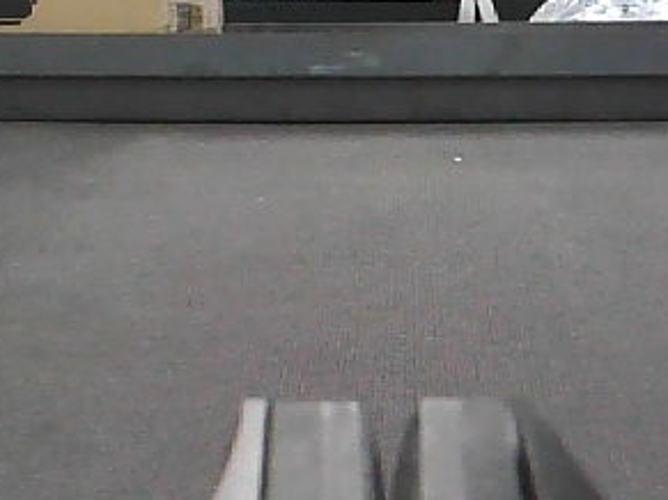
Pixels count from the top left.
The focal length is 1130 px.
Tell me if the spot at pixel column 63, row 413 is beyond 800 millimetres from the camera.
No

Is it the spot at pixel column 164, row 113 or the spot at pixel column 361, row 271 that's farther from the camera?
The spot at pixel column 164, row 113 is the more distant one.

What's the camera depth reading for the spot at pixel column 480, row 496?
98 millimetres, roughly.

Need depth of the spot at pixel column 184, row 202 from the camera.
763 millimetres.

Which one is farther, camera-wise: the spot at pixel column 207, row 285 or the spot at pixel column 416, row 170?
The more distant is the spot at pixel column 416, row 170.

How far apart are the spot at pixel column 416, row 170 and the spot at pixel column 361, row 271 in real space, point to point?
approx 192 millimetres

